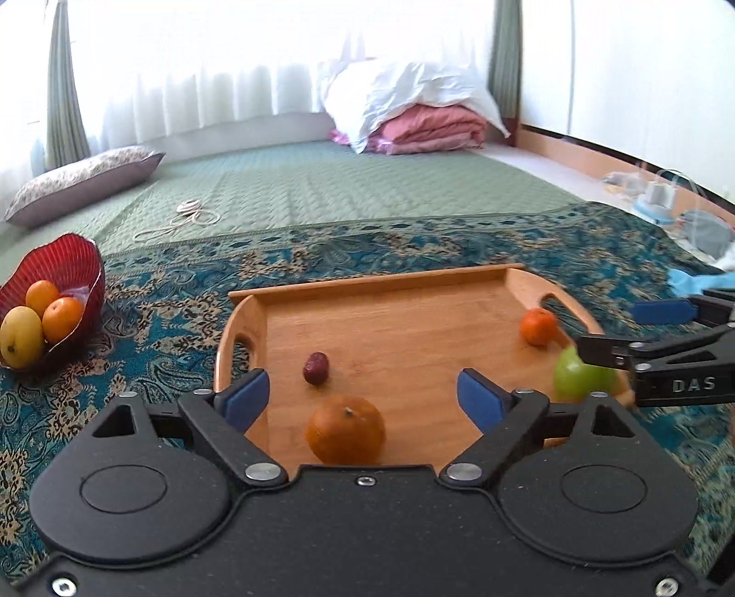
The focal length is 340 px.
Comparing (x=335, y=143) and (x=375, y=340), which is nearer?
(x=375, y=340)

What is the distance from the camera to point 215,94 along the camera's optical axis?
49.73 inches

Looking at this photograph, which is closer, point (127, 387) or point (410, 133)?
point (127, 387)

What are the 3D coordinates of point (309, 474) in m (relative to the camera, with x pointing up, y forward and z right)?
(-0.037, 0.060, -0.011)

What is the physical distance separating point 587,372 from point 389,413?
165mm

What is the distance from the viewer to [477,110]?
125.4 centimetres

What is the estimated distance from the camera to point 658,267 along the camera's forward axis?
477mm

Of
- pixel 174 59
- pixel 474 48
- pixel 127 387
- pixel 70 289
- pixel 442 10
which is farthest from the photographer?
pixel 474 48

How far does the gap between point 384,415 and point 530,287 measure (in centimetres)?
25.1

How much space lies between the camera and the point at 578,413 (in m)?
0.081

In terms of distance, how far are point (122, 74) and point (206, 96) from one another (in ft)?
1.539

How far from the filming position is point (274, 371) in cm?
29.6

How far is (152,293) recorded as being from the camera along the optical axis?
40.6cm

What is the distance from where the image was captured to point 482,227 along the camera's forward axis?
61.4cm

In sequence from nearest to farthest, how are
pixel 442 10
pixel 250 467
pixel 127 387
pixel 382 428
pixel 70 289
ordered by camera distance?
pixel 250 467 → pixel 382 428 → pixel 127 387 → pixel 70 289 → pixel 442 10

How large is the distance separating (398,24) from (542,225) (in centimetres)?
133.8

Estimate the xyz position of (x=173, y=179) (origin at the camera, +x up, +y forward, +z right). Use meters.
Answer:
(0.395, 1.055, -0.690)

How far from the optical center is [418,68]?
3.905 feet

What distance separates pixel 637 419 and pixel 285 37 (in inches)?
66.82

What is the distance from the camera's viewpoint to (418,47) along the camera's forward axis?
137.5 cm

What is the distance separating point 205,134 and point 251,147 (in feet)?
0.765

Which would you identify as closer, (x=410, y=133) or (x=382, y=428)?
(x=382, y=428)

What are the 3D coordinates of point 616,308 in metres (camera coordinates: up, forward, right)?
(-0.027, 0.378, 0.345)
